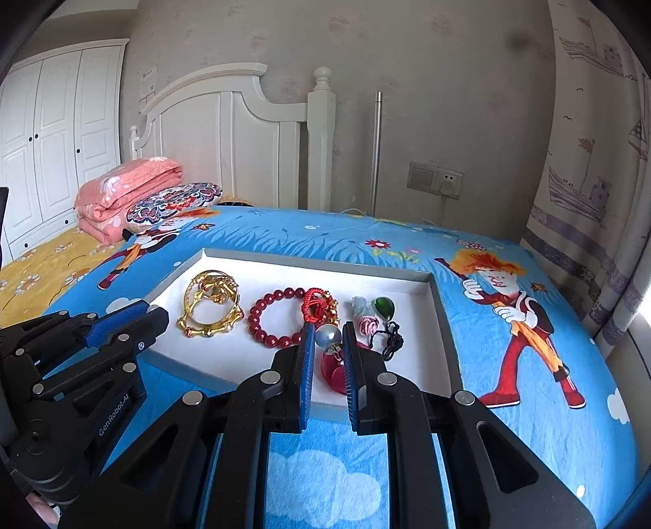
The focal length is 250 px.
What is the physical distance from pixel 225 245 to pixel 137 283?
160 mm

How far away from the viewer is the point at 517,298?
0.286m

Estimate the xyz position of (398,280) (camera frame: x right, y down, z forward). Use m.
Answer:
(0.081, 0.013, 0.281)

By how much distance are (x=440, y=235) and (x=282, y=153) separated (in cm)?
65.8

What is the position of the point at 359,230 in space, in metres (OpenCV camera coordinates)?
(0.060, -0.072, 0.457)

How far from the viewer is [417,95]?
0.611 metres

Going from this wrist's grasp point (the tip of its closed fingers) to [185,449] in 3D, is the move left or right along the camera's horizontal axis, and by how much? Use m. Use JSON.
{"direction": "left", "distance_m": 0.036}

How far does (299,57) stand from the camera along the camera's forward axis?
68.1 cm

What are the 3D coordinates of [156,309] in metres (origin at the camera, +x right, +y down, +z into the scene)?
(-0.119, 0.028, 0.145)

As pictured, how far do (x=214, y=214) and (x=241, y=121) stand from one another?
0.607m

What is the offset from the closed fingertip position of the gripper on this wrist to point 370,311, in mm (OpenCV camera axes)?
(41, 5, 110)

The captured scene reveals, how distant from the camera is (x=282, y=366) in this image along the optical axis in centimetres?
8.5

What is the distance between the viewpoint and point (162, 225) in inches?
17.86

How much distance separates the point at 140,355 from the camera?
17.5 cm

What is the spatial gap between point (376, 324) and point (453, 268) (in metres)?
0.204

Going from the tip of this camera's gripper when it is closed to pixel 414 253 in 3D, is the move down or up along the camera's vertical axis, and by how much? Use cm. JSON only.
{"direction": "up", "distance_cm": 6.2}

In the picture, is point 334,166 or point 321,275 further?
point 334,166

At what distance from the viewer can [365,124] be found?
72.7cm

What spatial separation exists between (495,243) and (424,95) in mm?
512

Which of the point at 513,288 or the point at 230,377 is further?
the point at 513,288

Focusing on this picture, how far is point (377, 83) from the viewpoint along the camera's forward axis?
640mm

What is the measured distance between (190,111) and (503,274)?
1376 millimetres

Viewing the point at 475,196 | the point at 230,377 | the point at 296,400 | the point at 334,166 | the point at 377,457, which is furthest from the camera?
the point at 334,166

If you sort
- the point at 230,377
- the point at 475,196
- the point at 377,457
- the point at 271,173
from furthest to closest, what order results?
the point at 271,173 → the point at 475,196 → the point at 230,377 → the point at 377,457

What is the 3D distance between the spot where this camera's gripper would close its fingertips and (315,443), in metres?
0.083

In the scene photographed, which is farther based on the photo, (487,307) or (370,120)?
(370,120)

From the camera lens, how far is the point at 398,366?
0.196 meters
